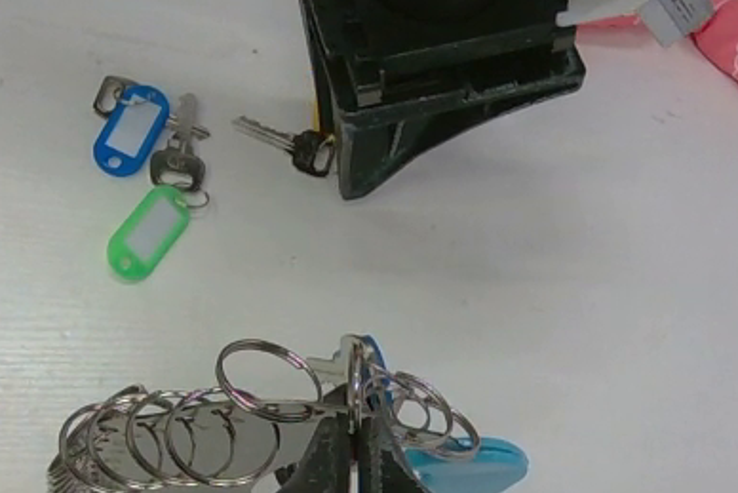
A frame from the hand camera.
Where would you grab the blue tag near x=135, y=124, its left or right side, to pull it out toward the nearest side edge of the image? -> left
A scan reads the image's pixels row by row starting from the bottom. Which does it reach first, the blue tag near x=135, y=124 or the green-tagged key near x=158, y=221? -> the green-tagged key
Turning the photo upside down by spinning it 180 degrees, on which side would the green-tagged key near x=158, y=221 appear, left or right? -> right
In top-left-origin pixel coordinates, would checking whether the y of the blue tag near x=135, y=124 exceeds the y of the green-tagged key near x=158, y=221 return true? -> no
